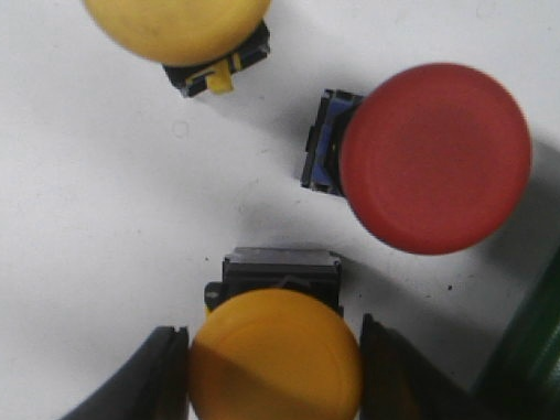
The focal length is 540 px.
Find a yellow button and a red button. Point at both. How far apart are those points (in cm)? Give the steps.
Yellow button: pixel (275, 383), depth ≈ 11.7 cm
Red button: pixel (435, 153), depth ≈ 10.6 cm
Difference in the image plane ≈ 5.7 cm
Depth difference = 11.7 − 10.6 = 1.1 cm
Straight-line distance = √(difference in the image plane² + depth difference²) = √(5.7² + 1.1²) = 5.8 cm
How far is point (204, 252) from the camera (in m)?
0.18
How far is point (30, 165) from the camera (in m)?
0.18
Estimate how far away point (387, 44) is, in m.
0.17
